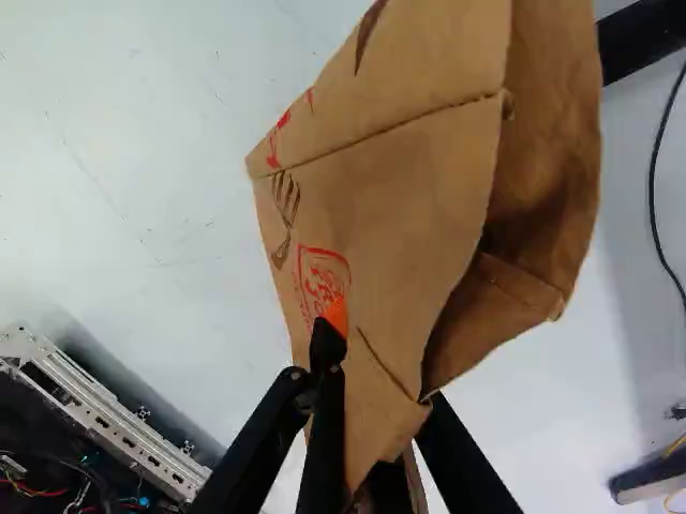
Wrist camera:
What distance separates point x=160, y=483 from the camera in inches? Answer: 15.8 inches.
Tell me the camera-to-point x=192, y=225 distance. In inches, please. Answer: 14.4 inches.
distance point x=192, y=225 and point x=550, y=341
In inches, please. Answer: 24.0 inches.
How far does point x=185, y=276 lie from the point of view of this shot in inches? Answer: 15.3 inches.
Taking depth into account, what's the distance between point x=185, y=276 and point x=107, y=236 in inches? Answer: 4.7 inches.
